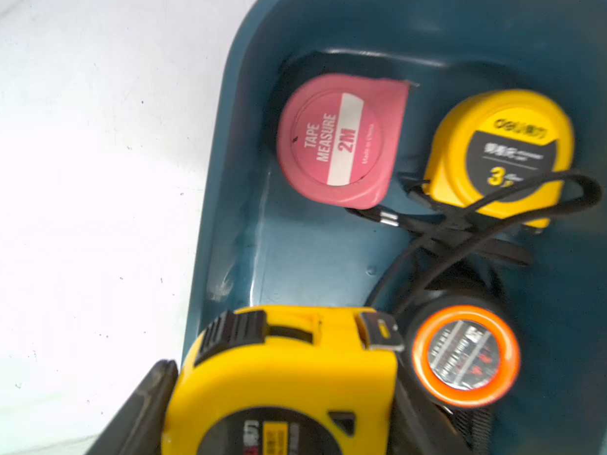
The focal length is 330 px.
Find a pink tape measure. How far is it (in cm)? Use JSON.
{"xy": [344, 114], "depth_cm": 14.8}
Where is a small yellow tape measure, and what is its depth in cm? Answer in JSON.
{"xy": [504, 138], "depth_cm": 14.2}
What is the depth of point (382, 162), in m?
0.149
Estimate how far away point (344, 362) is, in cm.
7.3
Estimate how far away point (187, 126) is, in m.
0.177
